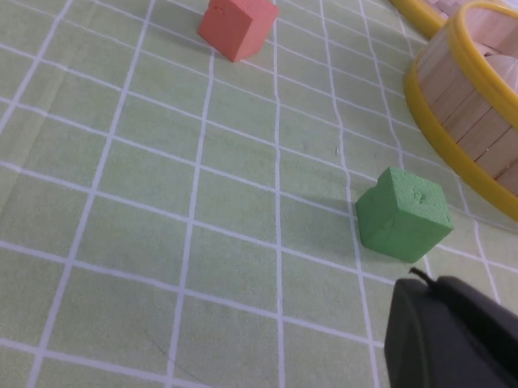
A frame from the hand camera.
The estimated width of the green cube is 51 millimetres.
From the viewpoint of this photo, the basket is 364 millimetres away.
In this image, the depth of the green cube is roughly 269 millimetres.
